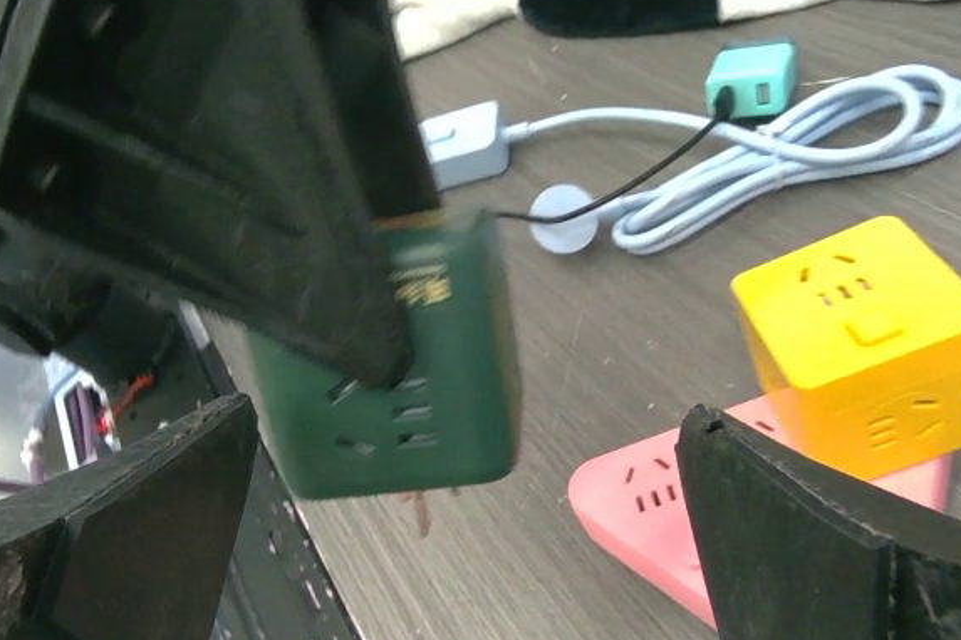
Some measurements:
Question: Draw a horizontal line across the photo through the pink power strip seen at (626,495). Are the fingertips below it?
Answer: no

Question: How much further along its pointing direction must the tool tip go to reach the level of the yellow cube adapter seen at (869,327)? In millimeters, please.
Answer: around 56 mm

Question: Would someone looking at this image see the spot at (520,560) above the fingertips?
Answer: no

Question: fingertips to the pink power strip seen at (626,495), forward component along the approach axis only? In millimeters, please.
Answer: around 51 mm

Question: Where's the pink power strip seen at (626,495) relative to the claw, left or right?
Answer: right

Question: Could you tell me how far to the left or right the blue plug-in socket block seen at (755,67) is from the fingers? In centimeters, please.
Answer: right by 14.9 cm

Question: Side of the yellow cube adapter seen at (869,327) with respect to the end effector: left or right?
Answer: right

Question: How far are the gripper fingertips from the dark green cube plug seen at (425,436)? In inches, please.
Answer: around 0.4 in

